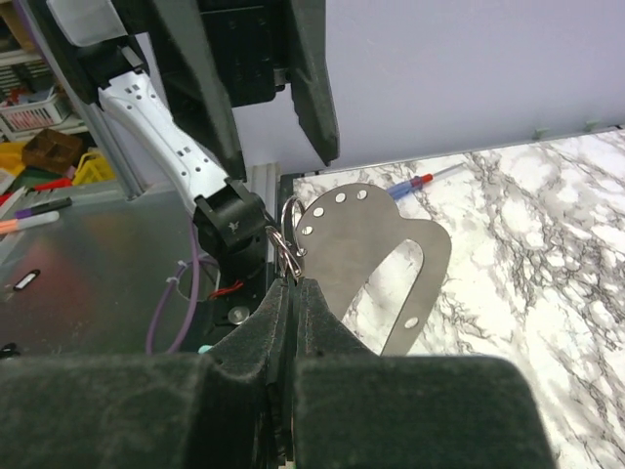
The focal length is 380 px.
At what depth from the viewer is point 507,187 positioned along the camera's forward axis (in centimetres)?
64.3

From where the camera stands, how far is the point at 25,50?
6.149 ft

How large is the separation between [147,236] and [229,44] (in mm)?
557

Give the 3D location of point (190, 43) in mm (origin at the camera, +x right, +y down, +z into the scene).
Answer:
(-51, -79, 155)

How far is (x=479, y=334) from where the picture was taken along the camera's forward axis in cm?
45.5

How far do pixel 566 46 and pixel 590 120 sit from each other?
0.183m

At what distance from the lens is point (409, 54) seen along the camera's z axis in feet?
2.176

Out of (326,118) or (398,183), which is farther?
(398,183)

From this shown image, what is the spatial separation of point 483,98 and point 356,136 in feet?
0.823

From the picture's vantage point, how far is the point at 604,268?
496 millimetres

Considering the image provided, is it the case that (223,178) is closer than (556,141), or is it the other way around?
(223,178)

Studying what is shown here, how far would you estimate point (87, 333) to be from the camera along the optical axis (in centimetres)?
53.9

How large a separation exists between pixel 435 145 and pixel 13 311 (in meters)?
0.809

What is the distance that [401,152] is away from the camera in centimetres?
79.6

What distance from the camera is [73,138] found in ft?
6.986

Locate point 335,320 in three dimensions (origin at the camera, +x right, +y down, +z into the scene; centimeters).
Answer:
(0.5, 2.1, 9.7)

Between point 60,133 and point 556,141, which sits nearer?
point 556,141

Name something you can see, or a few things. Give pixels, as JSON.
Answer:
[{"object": "keyring", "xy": [284, 250]}]
